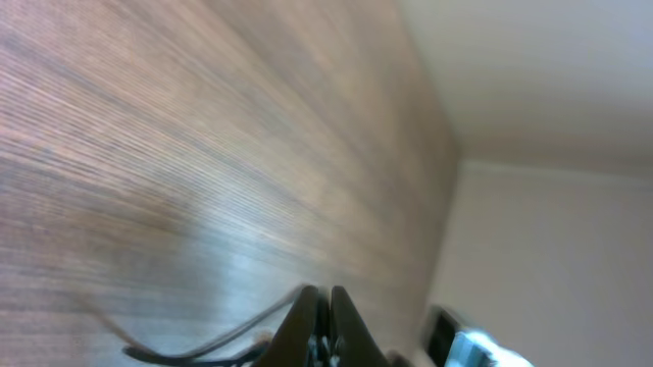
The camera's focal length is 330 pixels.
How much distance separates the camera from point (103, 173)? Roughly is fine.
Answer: Around 21 centimetres.
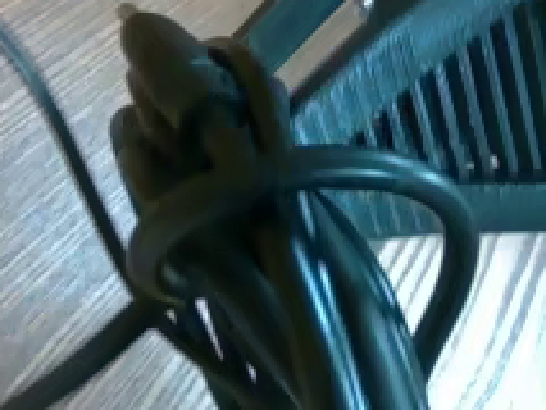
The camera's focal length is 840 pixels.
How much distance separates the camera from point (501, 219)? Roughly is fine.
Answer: Around 14 centimetres.
